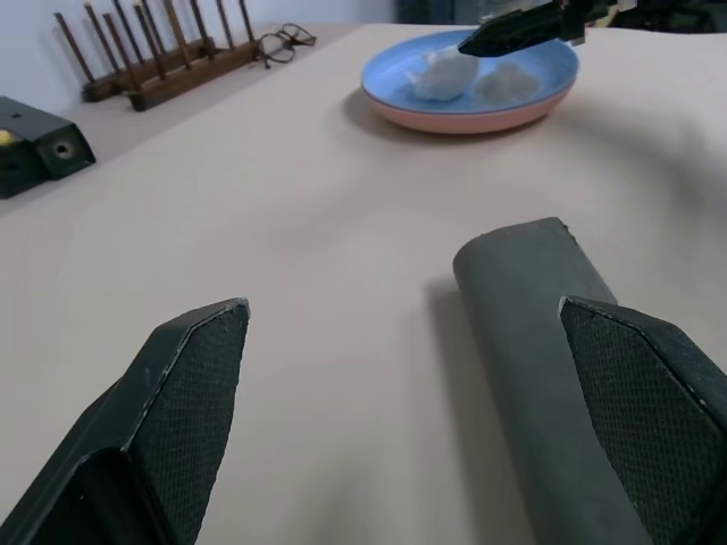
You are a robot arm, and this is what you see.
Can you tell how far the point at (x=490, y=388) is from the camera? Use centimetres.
Somewhere near 17.6 cm.
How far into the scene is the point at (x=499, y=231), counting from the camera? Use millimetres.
Depth: 215 mm.
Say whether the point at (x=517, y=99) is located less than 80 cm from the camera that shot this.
Yes.
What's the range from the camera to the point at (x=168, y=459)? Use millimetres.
64 mm or so.
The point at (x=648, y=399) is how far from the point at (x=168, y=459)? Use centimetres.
7.4 cm or so.
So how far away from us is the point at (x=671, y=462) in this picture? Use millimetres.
65 mm or so.
